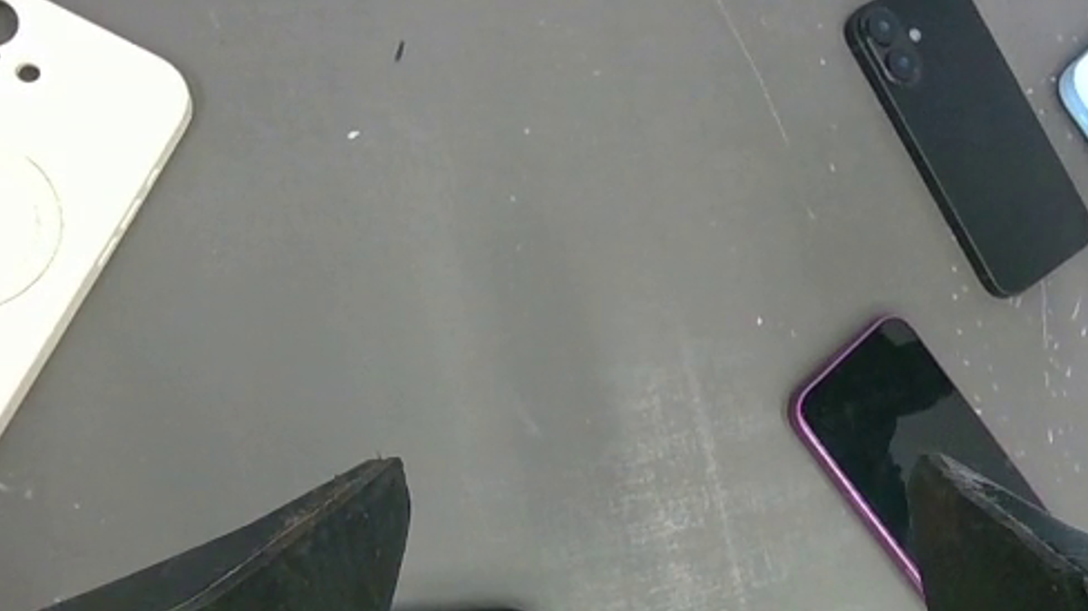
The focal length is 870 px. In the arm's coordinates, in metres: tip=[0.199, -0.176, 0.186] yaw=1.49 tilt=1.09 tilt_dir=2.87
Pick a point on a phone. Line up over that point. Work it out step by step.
Phone: at (921, 43)
Going straight down, the gripper lands at: (489, 504)
Offset right in the image ≈ 0.185 m
Offset up in the image ≈ 0.208 m
Image right, in the arm's axes = (cos(yaw), sin(yaw)) = (cos(1.49), sin(1.49)) = (0.081, 0.997)
Image up, in the arm's axes = (-sin(yaw), cos(yaw)) = (-0.997, 0.081)
Move = offset right · image right + offset up · image up = 0.185 · (0.081, 0.997) + 0.208 · (-0.997, 0.081) = (-0.192, 0.201) m
New position = tip + move = (0.199, -0.176) + (-0.192, 0.201) = (0.007, 0.025) m
Distance to move = √((-0.192)² + 0.201²) = 0.278 m
Already lined up (within 0.02 m)? 0.278 ≥ 0.02, so no
